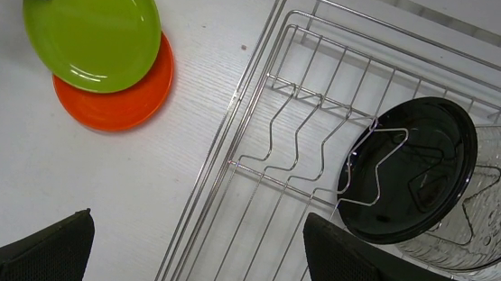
Question: Is the black plate at pixel (411, 171) found on the right side of the jaws from the camera's view?
1) No
2) Yes
Answer: 2

Question: What's the distance between the gripper's fingertips and the dish rack at pixel (230, 257)?
1) 29.3 cm
2) 52.9 cm
Answer: 1

Question: The black plate at pixel (411, 171) — depth?
1) 32.5 cm
2) 17.2 cm
Answer: 1

